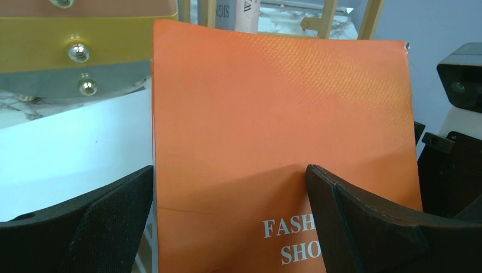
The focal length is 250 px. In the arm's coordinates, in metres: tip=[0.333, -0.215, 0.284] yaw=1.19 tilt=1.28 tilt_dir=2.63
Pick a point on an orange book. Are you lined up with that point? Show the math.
Orange book: pixel (273, 104)
Where the gripper would land if lowered vertically: (231, 170)
Gap right in the picture ≈ 0.016 m
Gap up in the picture ≈ 0.035 m
Picture right, in the arm's axes = (cos(yaw), sin(yaw)) = (cos(1.19), sin(1.19)) = (0.372, 0.928)
Picture up, in the arm's axes = (-sin(yaw), cos(yaw)) = (-0.928, 0.372)
Move = gap right · picture right + gap up · picture up = 0.016 · (0.372, 0.928) + 0.035 · (-0.928, 0.372) = (-0.027, 0.028) m
Goal = tip + move = (0.333, -0.215) + (-0.027, 0.028) = (0.306, -0.187) m
Distance to move = √((-0.027)² + 0.028²) = 0.039 m
Lined up (within 0.02 m)? 0.039 ≥ 0.02, so no
